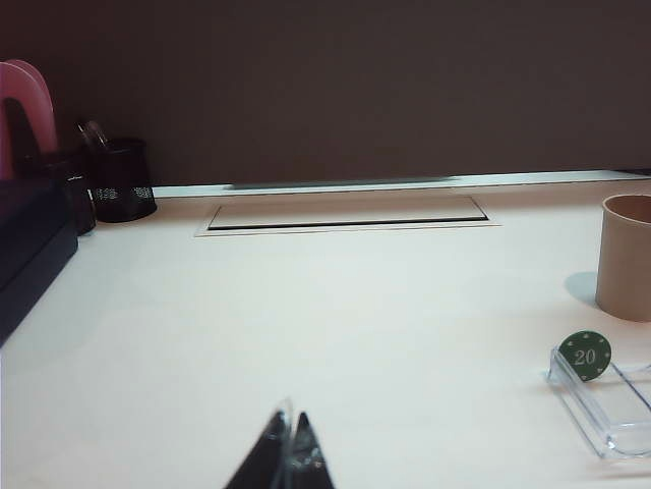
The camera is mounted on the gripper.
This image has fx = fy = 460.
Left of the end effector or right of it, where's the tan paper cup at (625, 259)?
Right, as far as I can tell.

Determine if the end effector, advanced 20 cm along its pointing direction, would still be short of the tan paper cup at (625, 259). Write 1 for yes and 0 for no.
1

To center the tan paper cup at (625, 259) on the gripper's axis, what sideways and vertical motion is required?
Shift 24.4 cm right and 11.4 cm down.

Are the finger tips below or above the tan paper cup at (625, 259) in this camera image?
The finger tips appear below the tan paper cup at (625, 259) in the camera image.

